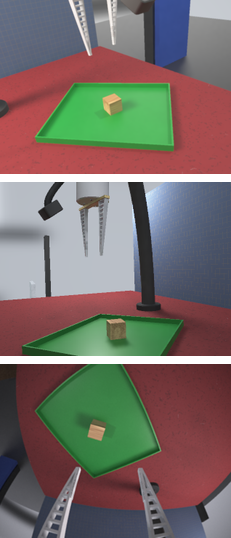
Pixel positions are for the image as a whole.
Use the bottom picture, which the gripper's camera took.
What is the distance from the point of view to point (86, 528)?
47.3 centimetres

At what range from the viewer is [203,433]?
0.29 meters

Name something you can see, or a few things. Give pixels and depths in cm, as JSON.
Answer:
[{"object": "tray", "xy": [105, 404], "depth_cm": 24.7}, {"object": "cube", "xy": [96, 429], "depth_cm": 24.9}]

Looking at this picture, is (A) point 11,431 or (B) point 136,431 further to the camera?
(A) point 11,431

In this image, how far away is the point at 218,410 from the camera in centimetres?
23.2

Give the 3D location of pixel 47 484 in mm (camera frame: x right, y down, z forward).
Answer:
(-334, 161, 449)

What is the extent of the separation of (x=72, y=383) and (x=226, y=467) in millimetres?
820

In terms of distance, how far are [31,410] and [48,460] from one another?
195mm

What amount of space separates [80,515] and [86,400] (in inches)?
22.80

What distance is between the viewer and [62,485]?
44.7 centimetres

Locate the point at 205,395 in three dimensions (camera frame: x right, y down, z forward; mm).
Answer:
(261, -161, 213)

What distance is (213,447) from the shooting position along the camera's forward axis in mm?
320

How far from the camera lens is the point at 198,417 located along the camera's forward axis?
0.26m

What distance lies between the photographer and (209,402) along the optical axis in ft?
0.73

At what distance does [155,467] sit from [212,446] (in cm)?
26.3

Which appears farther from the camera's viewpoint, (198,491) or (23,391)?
(198,491)

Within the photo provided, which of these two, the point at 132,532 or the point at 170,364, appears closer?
the point at 170,364

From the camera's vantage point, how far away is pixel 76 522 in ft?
1.59
